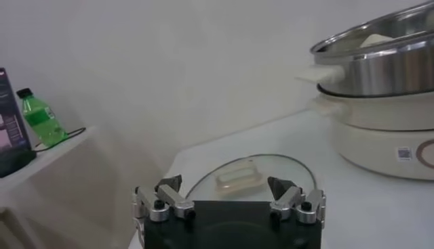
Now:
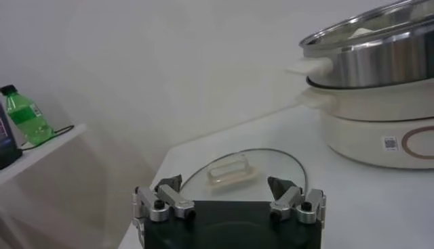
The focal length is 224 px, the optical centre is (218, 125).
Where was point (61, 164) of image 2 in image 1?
[72, 165]
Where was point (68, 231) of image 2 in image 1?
[77, 230]
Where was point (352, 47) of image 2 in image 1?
[365, 55]
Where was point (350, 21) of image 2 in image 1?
[362, 27]
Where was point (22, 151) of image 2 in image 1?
[36, 152]
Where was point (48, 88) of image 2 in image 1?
[61, 91]
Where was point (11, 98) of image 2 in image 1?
[27, 101]
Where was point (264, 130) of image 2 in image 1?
[273, 135]
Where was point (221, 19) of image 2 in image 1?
[231, 24]
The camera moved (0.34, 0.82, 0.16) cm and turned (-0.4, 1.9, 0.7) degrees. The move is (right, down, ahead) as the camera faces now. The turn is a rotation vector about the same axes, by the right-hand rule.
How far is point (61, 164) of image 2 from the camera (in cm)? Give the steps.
In image 1: (72, 165)
Lens distortion: small
With the camera's turn undone = (72, 165) rotated by (0.4, -1.9, -0.7) degrees = (62, 166)
Shift in y = 166 - 164 = 2 px, too small to triangulate
Depth ≈ 87.2 cm
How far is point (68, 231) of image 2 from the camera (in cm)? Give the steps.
In image 1: (77, 230)
Lens distortion: small
With the camera's turn undone = (77, 230) rotated by (0.4, -1.9, -0.7) degrees = (68, 232)
Shift in y = 232 - 231 = 1 px, too small to triangulate
Depth ≈ 101.0 cm
